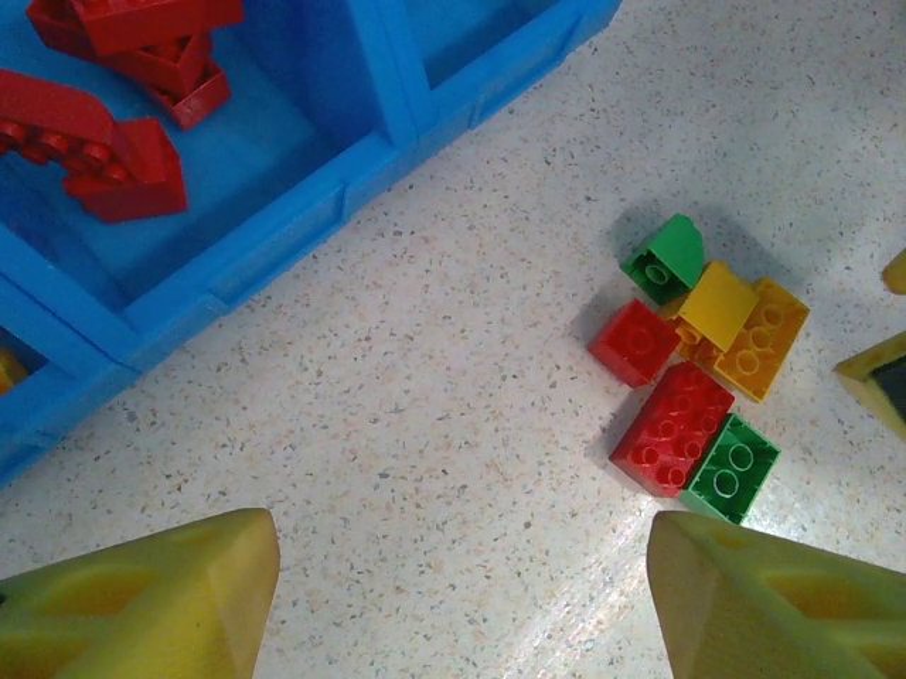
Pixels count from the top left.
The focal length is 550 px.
Is the gripper's aim off the blue tray located at 354,170 by no more than 2 centimetres? Yes or no? Answer: no
Going 30 centimetres along the direction the fingers point: short of the blue tray located at 354,170 still? Yes or no? Answer: no
